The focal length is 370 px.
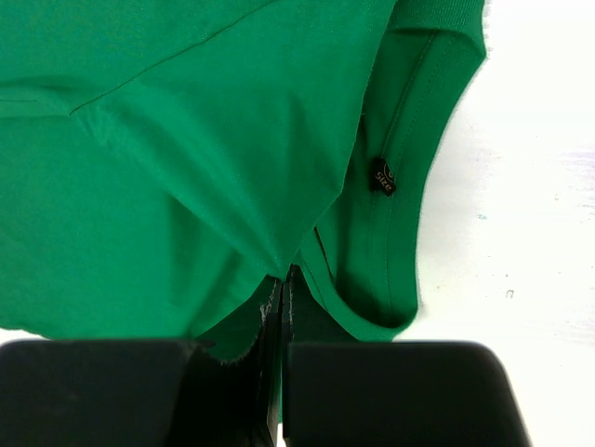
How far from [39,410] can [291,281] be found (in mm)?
94

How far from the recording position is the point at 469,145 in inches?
6.89

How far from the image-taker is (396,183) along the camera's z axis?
0.633ft

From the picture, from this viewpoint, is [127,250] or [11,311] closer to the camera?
[127,250]

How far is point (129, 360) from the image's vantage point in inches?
1.29

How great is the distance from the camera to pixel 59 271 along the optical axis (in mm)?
330

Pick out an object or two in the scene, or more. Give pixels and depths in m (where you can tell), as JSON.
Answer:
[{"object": "ribbed neck band", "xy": [445, 38]}, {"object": "small black tag", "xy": [381, 175], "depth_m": 0.191}, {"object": "green t-shirt", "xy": [186, 140], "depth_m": 0.205}]

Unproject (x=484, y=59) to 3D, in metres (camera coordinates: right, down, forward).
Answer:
(0.082, -0.074, 0.161)

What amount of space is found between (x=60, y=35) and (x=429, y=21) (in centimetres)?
22.8

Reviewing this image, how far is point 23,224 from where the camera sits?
1.064ft

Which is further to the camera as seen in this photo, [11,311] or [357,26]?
[11,311]

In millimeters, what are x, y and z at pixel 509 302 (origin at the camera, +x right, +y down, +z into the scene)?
(112, 40, 194)

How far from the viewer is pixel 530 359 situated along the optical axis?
0.20 m

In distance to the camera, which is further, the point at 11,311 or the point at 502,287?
the point at 11,311

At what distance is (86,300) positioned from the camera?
329mm

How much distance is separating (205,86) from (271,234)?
95 mm

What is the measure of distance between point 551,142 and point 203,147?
0.17 m

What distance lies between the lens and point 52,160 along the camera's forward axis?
28.4 centimetres
